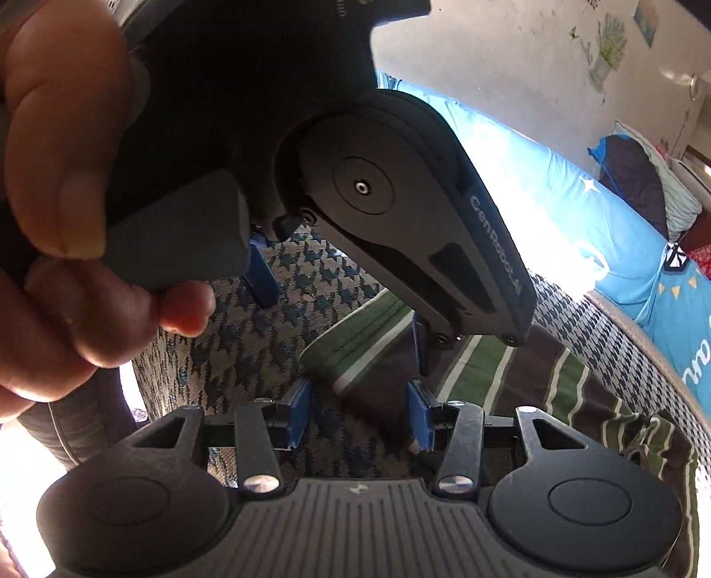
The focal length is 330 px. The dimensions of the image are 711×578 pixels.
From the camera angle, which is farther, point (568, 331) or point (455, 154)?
point (568, 331)

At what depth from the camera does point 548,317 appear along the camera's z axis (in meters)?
0.32

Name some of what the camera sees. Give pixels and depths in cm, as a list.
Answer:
- garment (355, 337): 19.2 cm
- blue bedsheet (555, 200): 47.7 cm

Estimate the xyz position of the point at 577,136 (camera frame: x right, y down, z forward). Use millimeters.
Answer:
(1008, -787, 1112)

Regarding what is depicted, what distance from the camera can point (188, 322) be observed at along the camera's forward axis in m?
0.07

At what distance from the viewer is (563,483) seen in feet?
0.17

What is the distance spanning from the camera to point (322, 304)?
0.682ft

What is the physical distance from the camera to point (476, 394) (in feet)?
0.62

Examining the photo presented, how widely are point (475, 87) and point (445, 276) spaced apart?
3.643ft

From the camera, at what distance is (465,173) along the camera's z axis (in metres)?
0.07

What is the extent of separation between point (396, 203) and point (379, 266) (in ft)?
0.10

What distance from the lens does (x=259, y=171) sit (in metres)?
0.08

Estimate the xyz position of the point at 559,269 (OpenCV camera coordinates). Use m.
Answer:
(0.324, -0.064, 0.459)

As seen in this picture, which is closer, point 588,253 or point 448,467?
point 448,467

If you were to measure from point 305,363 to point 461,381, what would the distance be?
0.310 ft

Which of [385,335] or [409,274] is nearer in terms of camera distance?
[409,274]

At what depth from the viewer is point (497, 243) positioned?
0.08m
